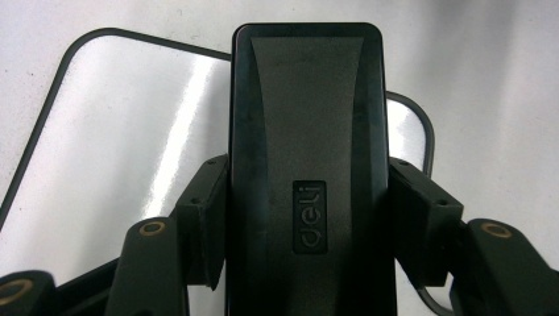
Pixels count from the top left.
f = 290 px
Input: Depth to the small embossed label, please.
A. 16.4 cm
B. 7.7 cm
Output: B.
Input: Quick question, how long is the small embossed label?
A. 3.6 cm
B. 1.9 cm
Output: B.
